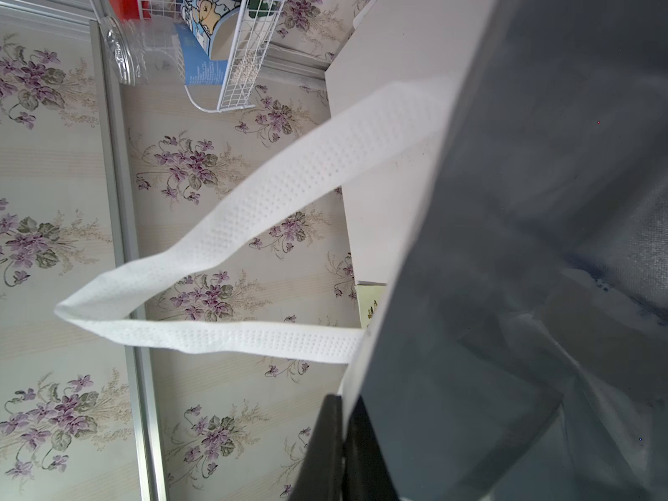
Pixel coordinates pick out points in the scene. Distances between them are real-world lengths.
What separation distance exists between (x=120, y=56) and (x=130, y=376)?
38.3 cm

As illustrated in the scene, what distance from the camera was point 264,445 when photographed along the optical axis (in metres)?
0.522

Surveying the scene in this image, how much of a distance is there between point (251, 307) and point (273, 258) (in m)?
0.098

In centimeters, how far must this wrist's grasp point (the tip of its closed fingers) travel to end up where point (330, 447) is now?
2.5

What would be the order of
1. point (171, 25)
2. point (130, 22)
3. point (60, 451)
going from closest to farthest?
point (130, 22) < point (171, 25) < point (60, 451)

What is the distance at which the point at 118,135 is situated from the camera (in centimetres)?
42.9

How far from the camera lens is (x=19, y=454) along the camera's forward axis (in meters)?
0.372

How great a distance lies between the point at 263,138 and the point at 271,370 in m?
0.433

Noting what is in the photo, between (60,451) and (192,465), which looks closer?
(60,451)

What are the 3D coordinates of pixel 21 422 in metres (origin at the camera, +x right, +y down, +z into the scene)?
(-0.412, 0.212, 0.376)

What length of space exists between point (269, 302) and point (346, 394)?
1.597 feet

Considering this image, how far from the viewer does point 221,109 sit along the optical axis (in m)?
0.422

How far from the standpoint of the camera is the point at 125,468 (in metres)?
0.423

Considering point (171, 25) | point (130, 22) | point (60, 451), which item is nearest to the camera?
point (130, 22)

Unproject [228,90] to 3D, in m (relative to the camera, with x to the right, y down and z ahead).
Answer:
(-0.144, -0.205, 0.386)

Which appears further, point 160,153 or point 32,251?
point 160,153

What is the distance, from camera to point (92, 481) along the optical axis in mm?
404

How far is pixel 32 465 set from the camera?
37.7 centimetres

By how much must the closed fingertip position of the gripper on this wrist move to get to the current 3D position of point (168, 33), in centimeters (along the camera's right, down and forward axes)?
(-19.2, -28.2, 22.7)

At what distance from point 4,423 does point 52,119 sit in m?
0.393

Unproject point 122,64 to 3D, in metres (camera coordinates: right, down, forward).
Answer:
(-0.226, -0.185, 0.301)

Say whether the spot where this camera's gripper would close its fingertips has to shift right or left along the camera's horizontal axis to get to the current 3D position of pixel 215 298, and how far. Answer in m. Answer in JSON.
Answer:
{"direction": "left", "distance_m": 0.216}

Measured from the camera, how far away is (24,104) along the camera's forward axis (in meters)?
0.407

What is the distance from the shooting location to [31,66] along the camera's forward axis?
0.414 m

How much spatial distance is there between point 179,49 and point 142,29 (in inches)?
1.44

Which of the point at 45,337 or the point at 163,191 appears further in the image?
the point at 163,191

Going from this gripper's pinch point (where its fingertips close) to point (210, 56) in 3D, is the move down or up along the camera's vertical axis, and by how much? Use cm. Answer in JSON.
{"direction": "up", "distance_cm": 25.5}
